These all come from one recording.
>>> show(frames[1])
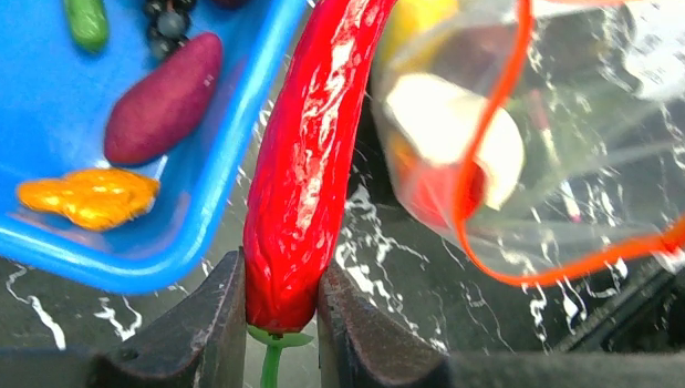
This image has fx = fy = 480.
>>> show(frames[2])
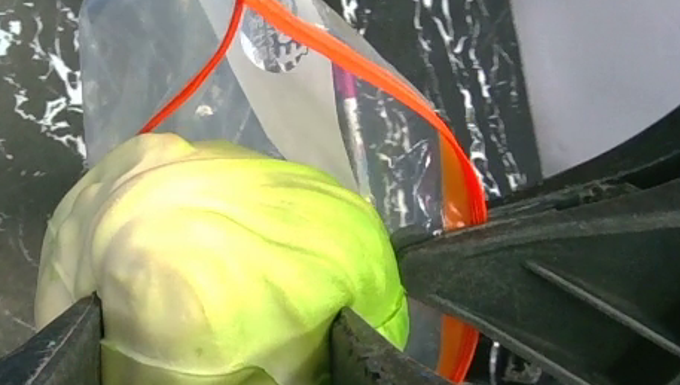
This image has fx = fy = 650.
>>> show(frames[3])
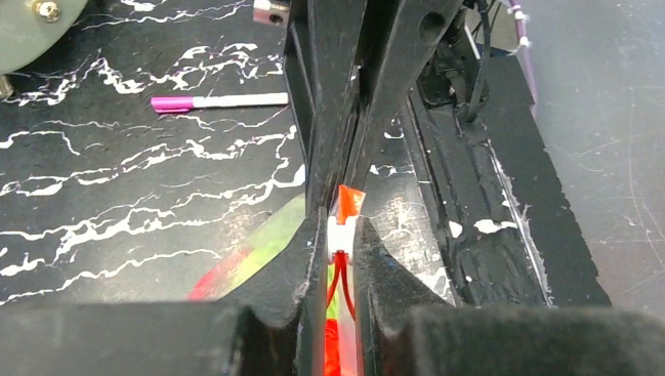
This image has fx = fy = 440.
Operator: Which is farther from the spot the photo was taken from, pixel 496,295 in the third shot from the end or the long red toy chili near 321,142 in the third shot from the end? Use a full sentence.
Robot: Measured from the camera, the farther of pixel 496,295 in the third shot from the end and the long red toy chili near 321,142 in the third shot from the end is pixel 496,295 in the third shot from the end.
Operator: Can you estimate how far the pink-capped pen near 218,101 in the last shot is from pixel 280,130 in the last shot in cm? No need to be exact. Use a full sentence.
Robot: Pixel 280,130 in the last shot and the pink-capped pen near 218,101 in the last shot sit about 7 cm from each other.
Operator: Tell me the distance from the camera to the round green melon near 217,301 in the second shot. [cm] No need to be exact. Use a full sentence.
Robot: The distance between the lens and the round green melon near 217,301 in the second shot is 12 cm.
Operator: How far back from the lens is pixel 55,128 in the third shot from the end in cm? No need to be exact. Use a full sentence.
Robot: Measured from the camera, pixel 55,128 in the third shot from the end is 33 cm away.
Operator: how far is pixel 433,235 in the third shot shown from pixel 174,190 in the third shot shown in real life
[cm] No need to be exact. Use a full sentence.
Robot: From pixel 174,190 in the third shot shown to pixel 433,235 in the third shot shown it is 24 cm.
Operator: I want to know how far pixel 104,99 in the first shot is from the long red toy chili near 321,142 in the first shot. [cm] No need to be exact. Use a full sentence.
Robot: The direct distance between pixel 104,99 in the first shot and the long red toy chili near 321,142 in the first shot works out to 28 cm.
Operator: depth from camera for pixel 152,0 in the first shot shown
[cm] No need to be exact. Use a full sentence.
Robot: Pixel 152,0 in the first shot shown lies at roughly 33 cm from the camera.
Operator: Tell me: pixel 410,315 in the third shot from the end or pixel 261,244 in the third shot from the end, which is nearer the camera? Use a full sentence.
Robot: Comparing pixel 410,315 in the third shot from the end with pixel 261,244 in the third shot from the end, the nearer to the camera is pixel 261,244 in the third shot from the end.
